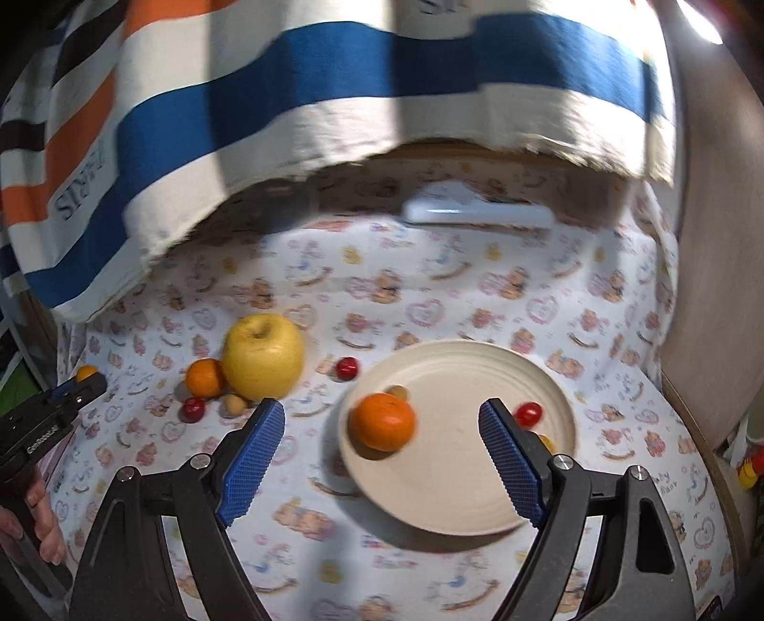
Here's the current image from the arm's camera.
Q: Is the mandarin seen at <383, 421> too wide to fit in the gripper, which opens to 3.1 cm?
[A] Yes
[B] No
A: [A] Yes
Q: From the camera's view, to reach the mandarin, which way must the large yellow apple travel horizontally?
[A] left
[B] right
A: [B] right
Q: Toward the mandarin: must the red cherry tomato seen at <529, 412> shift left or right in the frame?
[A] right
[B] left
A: [B] left
